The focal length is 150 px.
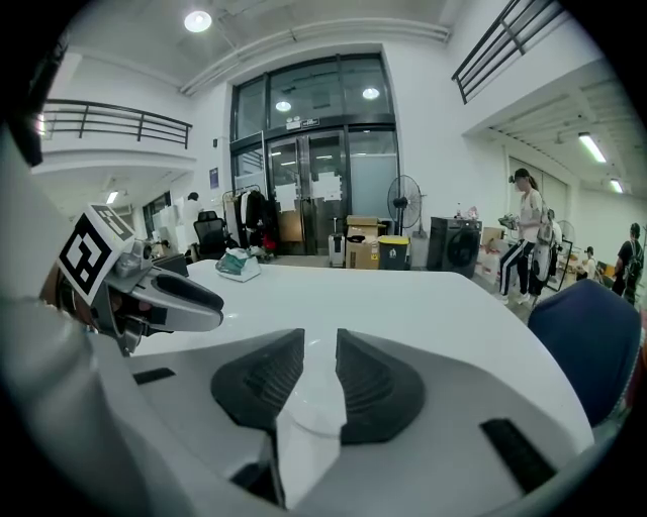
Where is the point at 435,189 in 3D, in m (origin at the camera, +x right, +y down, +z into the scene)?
(1.831, -1.083, 2.046)

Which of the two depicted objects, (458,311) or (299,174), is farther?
(299,174)

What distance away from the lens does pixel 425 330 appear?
22.6cm

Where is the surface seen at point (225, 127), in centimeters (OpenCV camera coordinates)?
(-220.3, -290.3, 248.5)

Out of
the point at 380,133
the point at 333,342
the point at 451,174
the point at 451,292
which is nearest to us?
the point at 333,342

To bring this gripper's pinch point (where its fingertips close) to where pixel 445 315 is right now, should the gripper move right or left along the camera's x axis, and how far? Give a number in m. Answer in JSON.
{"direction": "right", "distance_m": 0.258}

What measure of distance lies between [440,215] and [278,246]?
3.214 meters

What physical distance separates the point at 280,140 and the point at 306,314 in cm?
345.0

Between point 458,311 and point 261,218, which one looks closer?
point 458,311

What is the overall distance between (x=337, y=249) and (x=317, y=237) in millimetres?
931

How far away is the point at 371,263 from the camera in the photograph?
2.118 metres

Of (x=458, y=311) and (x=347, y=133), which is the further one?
(x=347, y=133)

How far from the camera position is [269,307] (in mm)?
325

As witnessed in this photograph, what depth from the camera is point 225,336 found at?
23.0 cm

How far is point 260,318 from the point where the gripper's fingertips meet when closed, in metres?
0.230

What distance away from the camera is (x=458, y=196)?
1963 mm

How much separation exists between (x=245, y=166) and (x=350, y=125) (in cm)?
238.3

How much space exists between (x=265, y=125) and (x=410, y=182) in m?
3.136

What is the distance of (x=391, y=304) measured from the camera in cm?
31.4

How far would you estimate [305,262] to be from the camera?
2865 millimetres

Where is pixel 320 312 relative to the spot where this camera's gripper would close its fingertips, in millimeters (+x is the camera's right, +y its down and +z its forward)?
(2, 66, 199)

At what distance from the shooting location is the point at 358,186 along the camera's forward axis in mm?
2649

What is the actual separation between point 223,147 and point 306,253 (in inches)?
119.75

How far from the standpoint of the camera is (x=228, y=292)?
391mm

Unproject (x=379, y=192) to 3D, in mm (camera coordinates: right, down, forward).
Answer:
(1043, -1169, 2605)

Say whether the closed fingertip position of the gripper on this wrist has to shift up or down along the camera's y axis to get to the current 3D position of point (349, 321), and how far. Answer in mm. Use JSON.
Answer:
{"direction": "down", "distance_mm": 72}

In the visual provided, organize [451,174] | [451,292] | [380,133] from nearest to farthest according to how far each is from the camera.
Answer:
1. [451,292]
2. [451,174]
3. [380,133]
